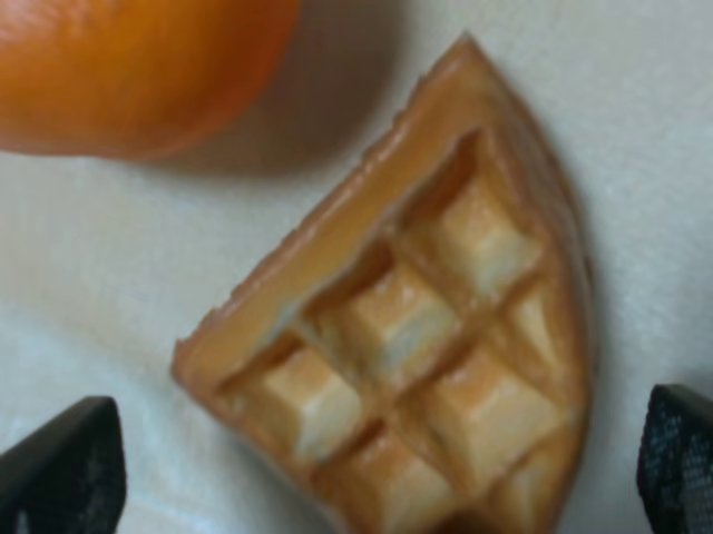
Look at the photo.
Query: Teleop check: in the wrist view, should I jog up or down to line up with the waffle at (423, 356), and how far in centimeters?
Result: up 1.8
Query: left or right of the jaws: the orange fruit
Result: left
Query: The waffle, left or right of the fingertips, and how much in centimeters?
Result: right 0.8
